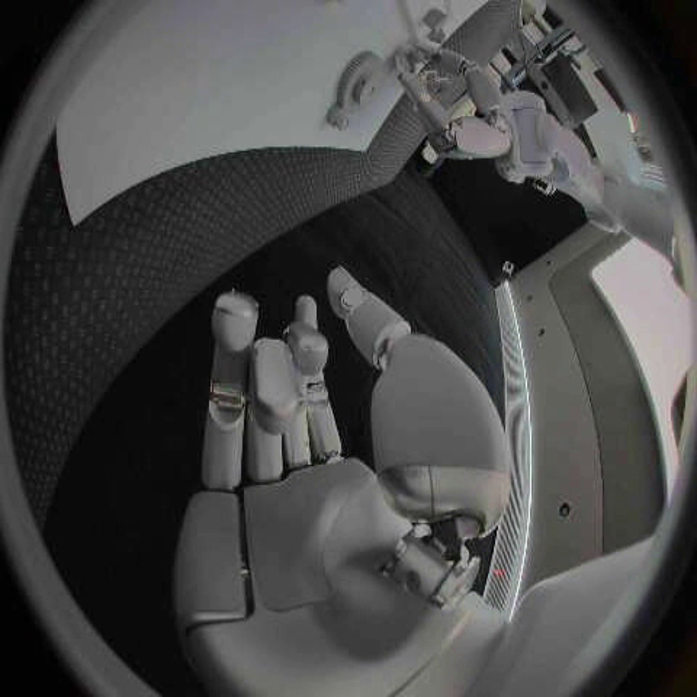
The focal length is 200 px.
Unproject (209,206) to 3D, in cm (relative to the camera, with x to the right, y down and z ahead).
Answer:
(-11.3, -9.5, 12.4)

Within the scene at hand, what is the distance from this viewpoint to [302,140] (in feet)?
0.50

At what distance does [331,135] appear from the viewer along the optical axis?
0.18 m

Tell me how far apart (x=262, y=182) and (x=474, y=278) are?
7.255 feet

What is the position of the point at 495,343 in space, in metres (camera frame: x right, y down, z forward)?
(1.541, -0.035, 1.626)

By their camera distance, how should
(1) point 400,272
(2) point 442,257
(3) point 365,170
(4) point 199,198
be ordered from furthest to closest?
(2) point 442,257, (1) point 400,272, (3) point 365,170, (4) point 199,198

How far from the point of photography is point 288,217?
0.838 feet

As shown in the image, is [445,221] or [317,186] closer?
[317,186]

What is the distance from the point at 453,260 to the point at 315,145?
1798 mm

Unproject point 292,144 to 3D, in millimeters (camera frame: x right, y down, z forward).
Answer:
(-51, -160, 147)

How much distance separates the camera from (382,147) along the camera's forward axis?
320 millimetres

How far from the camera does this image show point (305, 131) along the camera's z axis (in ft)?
0.47

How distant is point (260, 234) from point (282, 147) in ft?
0.34

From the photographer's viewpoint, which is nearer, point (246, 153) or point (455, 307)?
point (246, 153)

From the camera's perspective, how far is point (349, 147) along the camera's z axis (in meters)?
0.23

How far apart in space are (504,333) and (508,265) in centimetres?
80.9

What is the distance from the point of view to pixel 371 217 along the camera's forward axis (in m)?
1.10

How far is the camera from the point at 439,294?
48.85 inches

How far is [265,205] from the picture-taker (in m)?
0.19

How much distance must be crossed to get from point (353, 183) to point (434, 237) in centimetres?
145.5

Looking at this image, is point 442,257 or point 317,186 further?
point 442,257

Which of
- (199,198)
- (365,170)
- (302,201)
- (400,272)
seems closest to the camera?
(199,198)

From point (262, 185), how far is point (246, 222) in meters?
0.04
